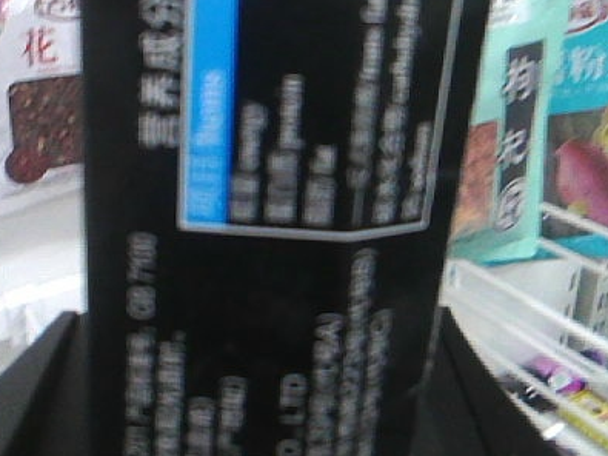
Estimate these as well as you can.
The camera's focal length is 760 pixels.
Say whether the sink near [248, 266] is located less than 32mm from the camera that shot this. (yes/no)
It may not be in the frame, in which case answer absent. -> absent
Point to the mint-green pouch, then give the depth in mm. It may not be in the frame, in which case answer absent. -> [517, 117], 405mm
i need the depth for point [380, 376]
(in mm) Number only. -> 80
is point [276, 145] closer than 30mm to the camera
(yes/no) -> no
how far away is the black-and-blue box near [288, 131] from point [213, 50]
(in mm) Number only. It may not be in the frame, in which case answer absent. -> 10
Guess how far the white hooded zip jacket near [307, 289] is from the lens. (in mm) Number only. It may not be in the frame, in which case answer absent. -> absent
